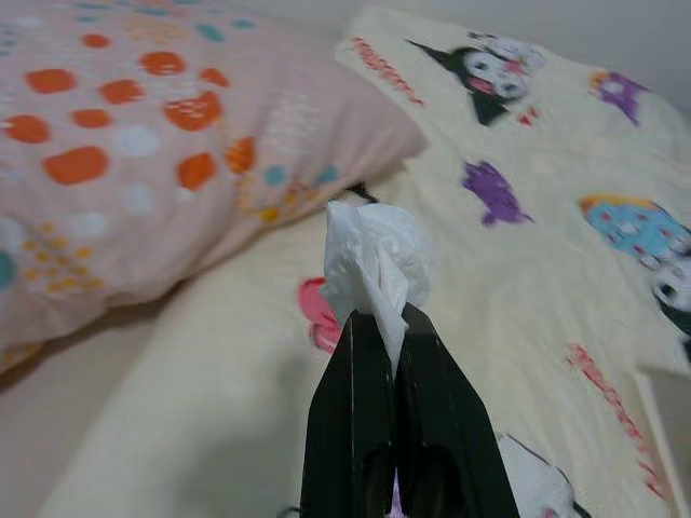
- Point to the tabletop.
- No tabletop in view.
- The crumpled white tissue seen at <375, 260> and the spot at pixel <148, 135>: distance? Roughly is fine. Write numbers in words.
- Twenty-seven centimetres.
